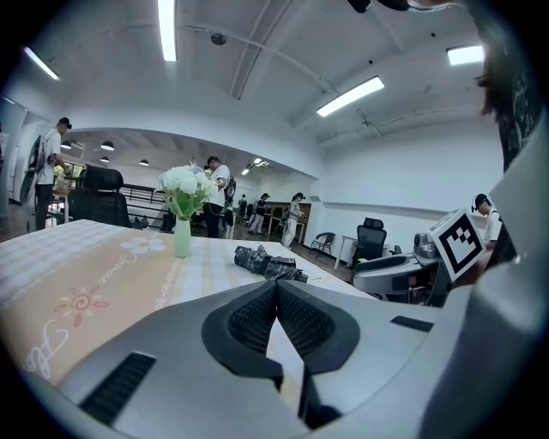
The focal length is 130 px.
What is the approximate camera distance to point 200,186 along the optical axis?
0.338 metres

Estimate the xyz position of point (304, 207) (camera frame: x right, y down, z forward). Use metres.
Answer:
(1.035, -0.377, 4.496)

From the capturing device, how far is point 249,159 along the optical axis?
5548 millimetres

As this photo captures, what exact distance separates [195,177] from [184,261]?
273 millimetres

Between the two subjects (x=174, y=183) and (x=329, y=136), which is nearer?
(x=174, y=183)

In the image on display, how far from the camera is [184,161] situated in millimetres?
4852

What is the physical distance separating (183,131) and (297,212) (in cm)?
328.0

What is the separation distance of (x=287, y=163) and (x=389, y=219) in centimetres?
275.0

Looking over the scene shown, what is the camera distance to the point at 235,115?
2.505 m

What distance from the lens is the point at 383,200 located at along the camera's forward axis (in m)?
2.288

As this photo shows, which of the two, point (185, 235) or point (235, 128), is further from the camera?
point (235, 128)

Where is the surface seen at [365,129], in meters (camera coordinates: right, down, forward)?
(2.153, -2.123, 2.331)

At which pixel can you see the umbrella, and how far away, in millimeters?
(267,263), 385 millimeters

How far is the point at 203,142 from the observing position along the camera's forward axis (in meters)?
2.451

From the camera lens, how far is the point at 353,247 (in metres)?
2.848

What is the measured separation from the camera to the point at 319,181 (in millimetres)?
3783

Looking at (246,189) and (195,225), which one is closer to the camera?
(195,225)

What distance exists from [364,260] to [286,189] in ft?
13.482
